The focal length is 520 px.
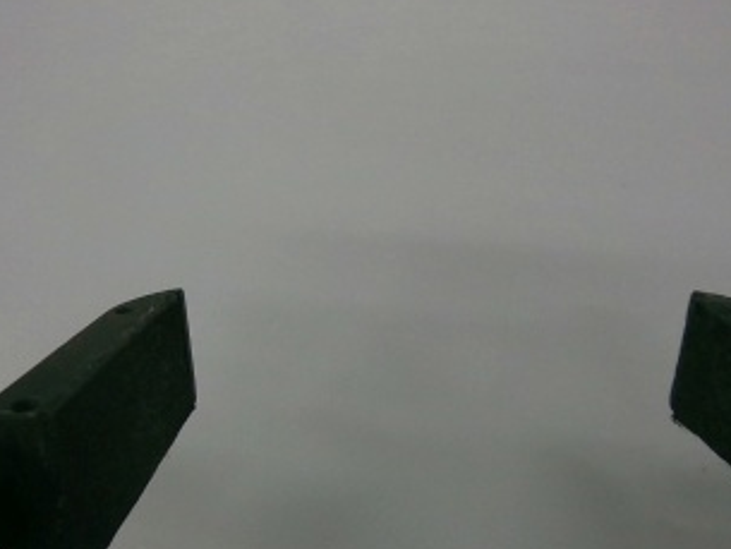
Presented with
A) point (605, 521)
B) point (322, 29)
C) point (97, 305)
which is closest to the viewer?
point (605, 521)

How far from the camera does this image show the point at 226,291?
0.152m

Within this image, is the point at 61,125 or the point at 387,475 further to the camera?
the point at 61,125

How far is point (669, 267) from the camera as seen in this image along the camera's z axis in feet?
0.466

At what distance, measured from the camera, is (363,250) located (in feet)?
0.516

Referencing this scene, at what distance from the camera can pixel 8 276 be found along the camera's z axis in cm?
16.4

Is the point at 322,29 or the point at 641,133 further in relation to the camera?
the point at 322,29

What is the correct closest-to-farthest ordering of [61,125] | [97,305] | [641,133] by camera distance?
[97,305] < [641,133] < [61,125]

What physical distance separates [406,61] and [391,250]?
117 mm

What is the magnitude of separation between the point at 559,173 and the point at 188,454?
14.0 centimetres

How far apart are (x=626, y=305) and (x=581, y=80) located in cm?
11.7

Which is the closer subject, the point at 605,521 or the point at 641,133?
the point at 605,521

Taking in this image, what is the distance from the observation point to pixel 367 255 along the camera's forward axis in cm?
15.6

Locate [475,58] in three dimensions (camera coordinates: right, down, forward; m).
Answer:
(0.049, -0.095, 0.228)

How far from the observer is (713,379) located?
80mm

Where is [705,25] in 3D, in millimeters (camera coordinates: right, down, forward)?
(157, -115, 233)

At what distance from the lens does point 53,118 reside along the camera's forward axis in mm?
225

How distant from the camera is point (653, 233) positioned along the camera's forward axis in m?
0.151

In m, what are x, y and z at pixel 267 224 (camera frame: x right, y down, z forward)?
(-0.031, -0.016, 0.169)

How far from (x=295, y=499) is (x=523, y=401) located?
5.6 centimetres

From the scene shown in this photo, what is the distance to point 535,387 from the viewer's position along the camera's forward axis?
0.122 m

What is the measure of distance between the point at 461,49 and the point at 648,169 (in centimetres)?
10.7

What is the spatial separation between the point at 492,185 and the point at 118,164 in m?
0.138
